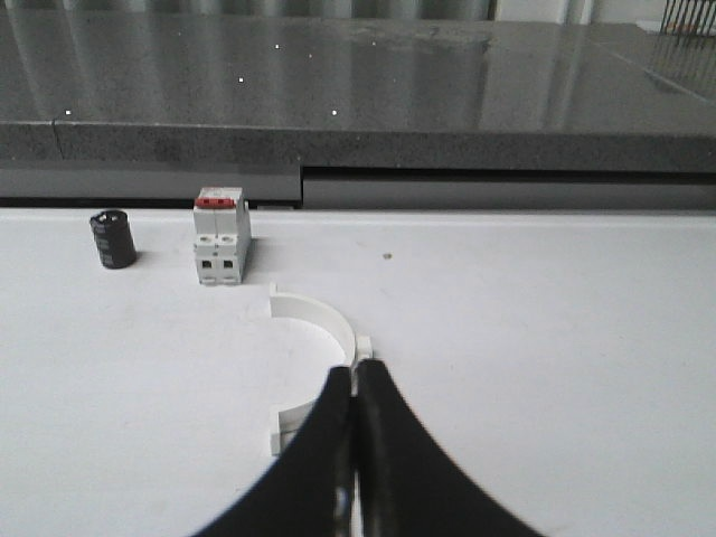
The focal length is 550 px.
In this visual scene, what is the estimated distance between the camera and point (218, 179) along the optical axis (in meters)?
0.570

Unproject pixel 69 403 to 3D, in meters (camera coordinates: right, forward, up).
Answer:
(-0.186, 0.363, -0.097)

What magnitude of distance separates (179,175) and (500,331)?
350 millimetres

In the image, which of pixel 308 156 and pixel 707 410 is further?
pixel 308 156

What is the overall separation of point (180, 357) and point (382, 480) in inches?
13.93

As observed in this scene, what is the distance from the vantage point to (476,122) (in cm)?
55.2

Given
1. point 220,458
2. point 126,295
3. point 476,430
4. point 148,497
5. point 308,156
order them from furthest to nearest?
point 308,156, point 126,295, point 476,430, point 220,458, point 148,497

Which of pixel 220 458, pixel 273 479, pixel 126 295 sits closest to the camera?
pixel 273 479

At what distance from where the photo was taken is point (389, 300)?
1.528 feet

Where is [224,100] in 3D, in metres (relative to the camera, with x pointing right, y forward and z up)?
(-0.138, 0.587, 0.165)

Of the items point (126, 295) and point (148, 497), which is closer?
point (148, 497)

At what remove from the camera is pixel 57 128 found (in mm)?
516

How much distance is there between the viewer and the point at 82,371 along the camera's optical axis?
38.7 centimetres

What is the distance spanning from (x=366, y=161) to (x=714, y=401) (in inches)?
13.61

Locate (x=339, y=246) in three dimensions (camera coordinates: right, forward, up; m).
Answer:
(-0.014, 0.534, 0.009)

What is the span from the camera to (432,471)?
7.4cm

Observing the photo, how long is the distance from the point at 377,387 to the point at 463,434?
275 millimetres

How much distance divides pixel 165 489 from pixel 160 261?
0.239 m

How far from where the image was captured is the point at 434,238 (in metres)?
0.553

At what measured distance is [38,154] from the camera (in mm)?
532

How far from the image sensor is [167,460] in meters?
0.330

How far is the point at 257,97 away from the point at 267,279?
220 mm
